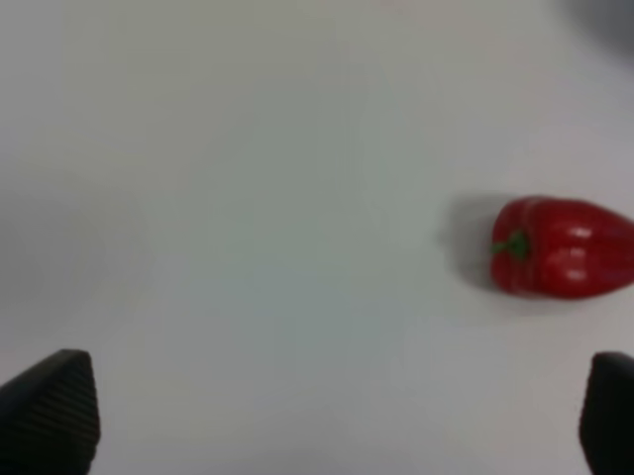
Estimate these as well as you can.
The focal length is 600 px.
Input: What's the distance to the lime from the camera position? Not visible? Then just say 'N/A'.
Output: N/A
